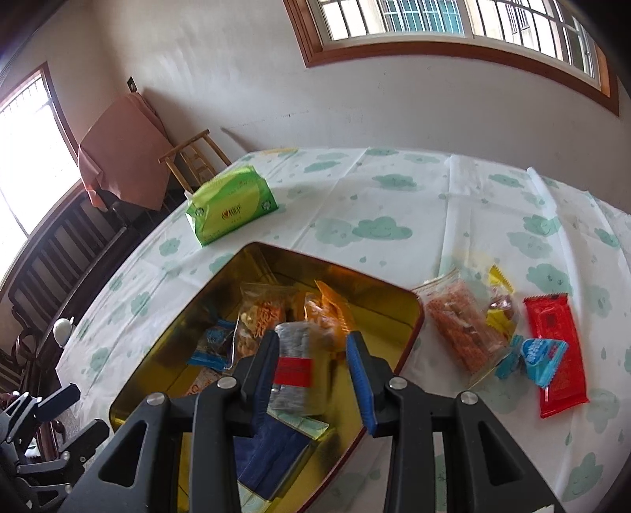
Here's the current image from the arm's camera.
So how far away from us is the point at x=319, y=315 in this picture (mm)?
179 mm
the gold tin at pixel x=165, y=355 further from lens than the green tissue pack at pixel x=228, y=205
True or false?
false
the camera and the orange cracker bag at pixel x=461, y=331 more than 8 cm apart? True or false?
true
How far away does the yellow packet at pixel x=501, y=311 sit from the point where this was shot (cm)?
14.4 cm
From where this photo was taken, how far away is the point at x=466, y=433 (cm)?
4.9 cm
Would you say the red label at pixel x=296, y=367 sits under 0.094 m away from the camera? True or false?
false
